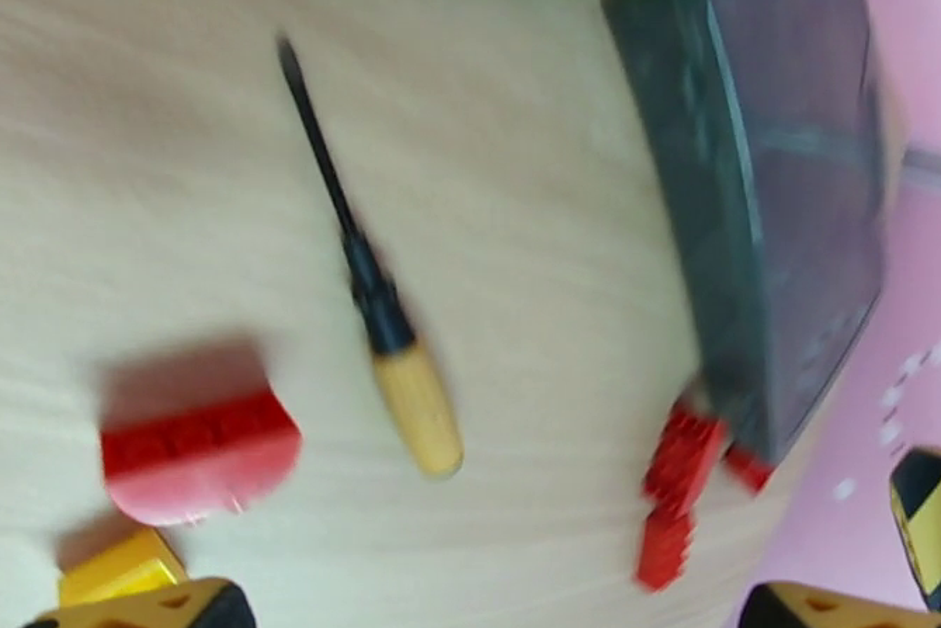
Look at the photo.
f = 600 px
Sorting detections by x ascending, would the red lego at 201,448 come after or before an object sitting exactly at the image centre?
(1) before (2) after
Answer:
1
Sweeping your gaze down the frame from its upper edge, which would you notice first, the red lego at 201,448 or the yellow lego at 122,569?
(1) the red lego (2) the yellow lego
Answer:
1
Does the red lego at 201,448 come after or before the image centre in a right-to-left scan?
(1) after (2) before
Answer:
1
